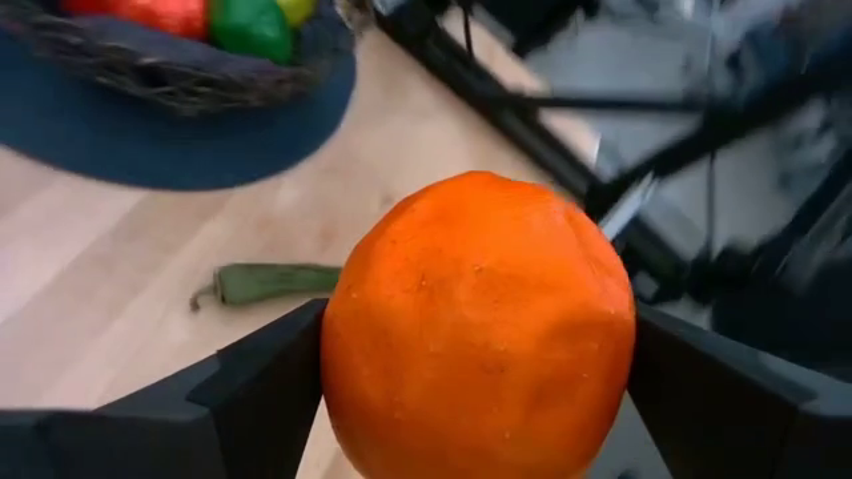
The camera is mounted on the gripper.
1. From fingertips to the orange, what's the distance?
1. 12 millimetres
2. 21 millimetres
3. 36 millimetres
3. 36 millimetres
